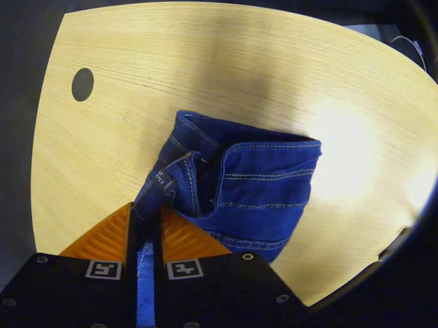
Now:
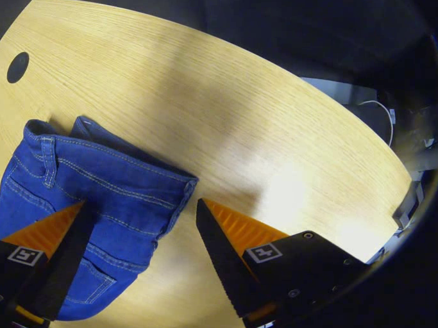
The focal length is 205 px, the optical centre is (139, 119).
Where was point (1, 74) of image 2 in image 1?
[65, 96]
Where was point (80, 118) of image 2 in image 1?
[180, 113]
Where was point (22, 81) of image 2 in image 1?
[93, 96]
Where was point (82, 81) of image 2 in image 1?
[164, 77]
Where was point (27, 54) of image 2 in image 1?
[88, 69]
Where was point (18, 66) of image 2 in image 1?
[82, 83]
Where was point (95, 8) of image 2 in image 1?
[139, 7]
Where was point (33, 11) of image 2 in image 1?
[72, 27]
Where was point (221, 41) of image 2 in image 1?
[271, 11]
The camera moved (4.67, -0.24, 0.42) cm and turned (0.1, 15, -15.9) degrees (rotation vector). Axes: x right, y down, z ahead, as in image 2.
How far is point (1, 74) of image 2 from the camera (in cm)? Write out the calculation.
Match in image 1: (65, 96)
Lens distortion: too large to triangulate
Estimated depth ≈ 29.3 cm
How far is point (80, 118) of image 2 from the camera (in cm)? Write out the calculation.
Match in image 1: (180, 113)
Lens distortion: small
Corrected for the turn = (180, 113) rotated by (-0.1, -15, 15.9) degrees = (126, 117)
Shift in x = 126 − 80 = 46 px
Pixels from centre = 126 − 139 = -13 px
Depth = (focal length × move right − pixels from centre × move ahead) ÷ shift = (205 × 4.67 − (-13) × 0.42) ÷ 46 = (957.35 − (-5.46)) ÷ 46 = 962.81 ÷ 46 = 20.9 cm
